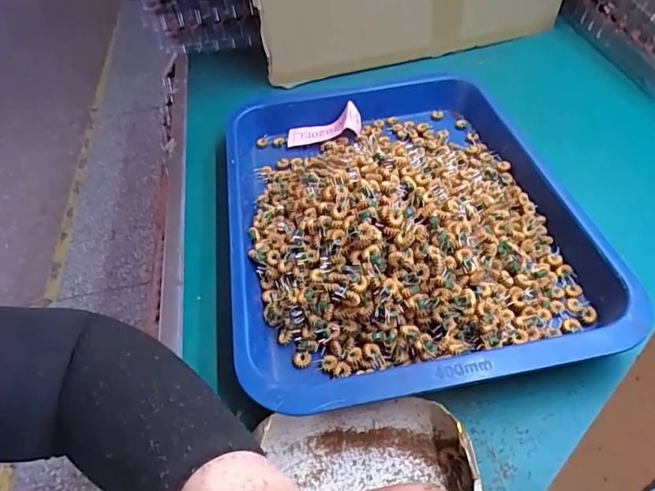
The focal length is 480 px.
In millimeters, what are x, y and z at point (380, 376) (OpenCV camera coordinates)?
(34, 84, 303)

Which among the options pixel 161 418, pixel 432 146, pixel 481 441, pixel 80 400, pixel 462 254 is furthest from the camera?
pixel 432 146

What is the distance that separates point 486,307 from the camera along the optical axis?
342mm

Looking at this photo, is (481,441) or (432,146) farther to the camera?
(432,146)

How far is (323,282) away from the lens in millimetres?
351

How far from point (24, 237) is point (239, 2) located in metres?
1.32

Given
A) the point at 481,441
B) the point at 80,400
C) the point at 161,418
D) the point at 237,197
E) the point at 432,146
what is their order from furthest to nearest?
1. the point at 432,146
2. the point at 237,197
3. the point at 481,441
4. the point at 80,400
5. the point at 161,418

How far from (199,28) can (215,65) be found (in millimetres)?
59

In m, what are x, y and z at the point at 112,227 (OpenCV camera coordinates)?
(-0.686, -0.056, 1.555)

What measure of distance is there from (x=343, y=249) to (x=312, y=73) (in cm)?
37.2

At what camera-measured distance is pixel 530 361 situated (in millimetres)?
306

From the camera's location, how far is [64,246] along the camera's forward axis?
152.3 centimetres

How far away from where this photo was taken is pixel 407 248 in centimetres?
34.2

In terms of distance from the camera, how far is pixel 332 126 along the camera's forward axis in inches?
21.45

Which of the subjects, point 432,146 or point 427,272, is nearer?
point 427,272

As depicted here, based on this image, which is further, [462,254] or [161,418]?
[462,254]

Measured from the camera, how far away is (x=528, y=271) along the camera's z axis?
37.6cm

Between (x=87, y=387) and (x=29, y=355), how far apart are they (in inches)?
1.46

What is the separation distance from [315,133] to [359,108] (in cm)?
6.7

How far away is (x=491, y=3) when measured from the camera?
671 millimetres

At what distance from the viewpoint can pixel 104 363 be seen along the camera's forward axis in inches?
11.02

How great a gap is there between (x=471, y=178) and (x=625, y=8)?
15.55 inches

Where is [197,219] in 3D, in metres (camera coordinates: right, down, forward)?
(-0.151, -0.031, 0.566)
